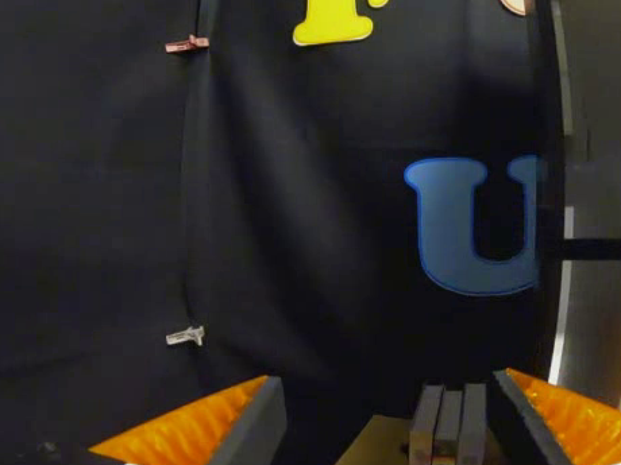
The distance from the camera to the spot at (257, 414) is 12.5 cm.
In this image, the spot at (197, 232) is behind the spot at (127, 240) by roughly 15.7 cm.
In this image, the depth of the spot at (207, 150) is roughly 91.8 cm.
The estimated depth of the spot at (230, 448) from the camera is 10.3 cm.
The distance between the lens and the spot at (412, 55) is 81.3 cm.
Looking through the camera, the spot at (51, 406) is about 58.4 cm away.
